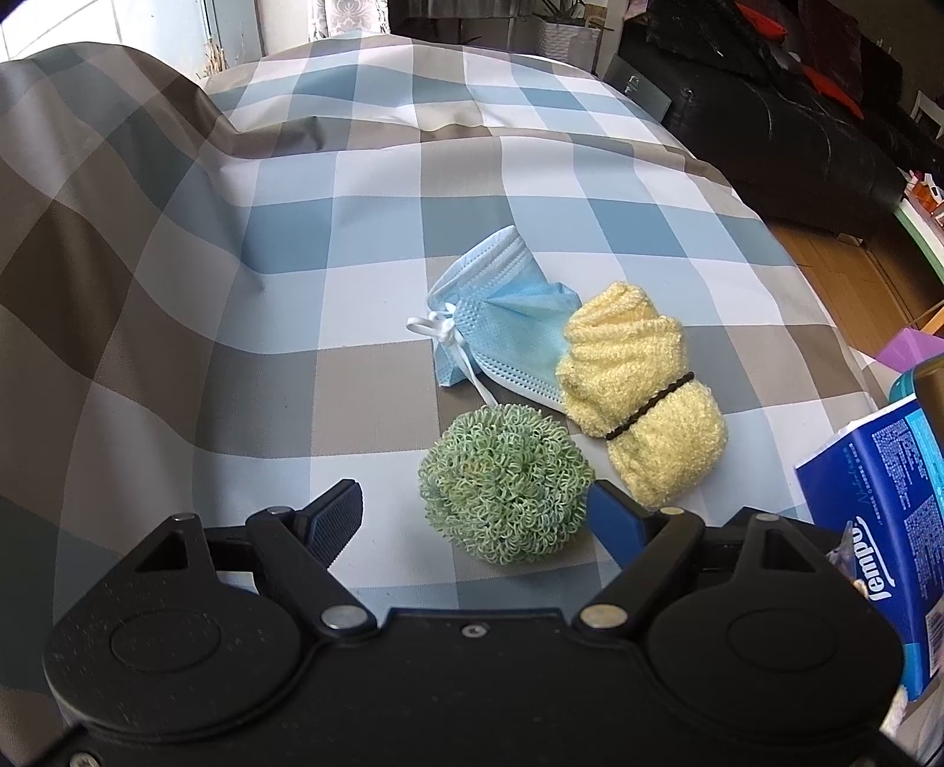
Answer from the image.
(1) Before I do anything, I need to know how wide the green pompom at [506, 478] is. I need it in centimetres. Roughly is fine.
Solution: 6 cm.
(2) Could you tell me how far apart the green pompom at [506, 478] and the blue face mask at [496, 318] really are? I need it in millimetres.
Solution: 75 mm.
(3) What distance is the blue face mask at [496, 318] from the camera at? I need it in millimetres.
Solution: 191 mm.
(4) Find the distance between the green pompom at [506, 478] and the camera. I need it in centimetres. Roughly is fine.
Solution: 15 cm.
